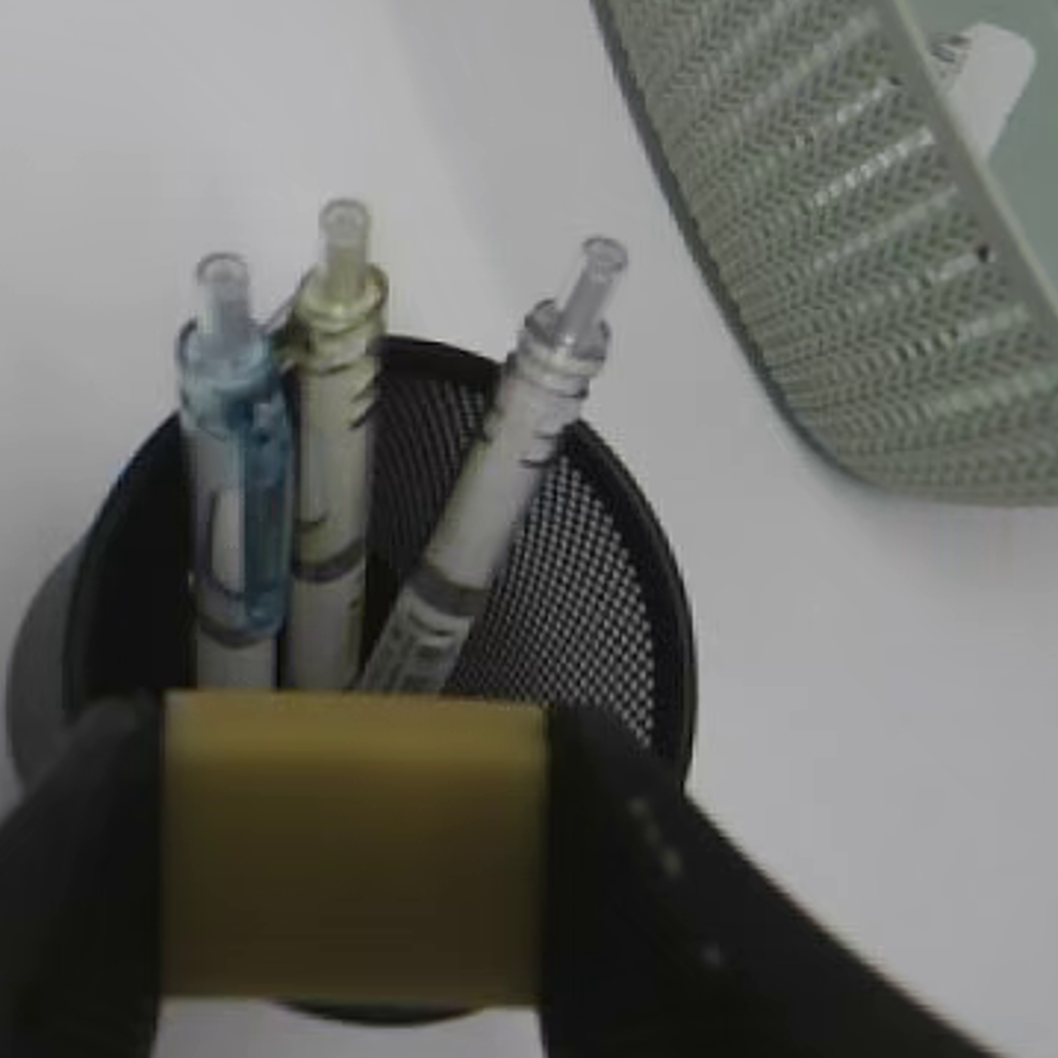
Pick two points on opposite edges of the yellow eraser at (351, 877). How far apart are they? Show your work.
Real size ≈ 2.3 cm
Endpoints: (347, 1002), (357, 693)
Size in pixels = √((357 − 347)² + (1002 − 693)²) = 309 px
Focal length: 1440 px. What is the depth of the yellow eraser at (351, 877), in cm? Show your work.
Depth = focal length × real size / size in pixels = 1440 × 2.3 / 309 = 10.7 cm
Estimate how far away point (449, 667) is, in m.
0.213
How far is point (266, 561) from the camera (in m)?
0.187
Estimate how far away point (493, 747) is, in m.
0.110
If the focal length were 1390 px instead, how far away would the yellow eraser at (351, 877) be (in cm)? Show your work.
Depth = focal length × real size / size in pixels = 1390 × 2.3 / 309 = 10.3 cm
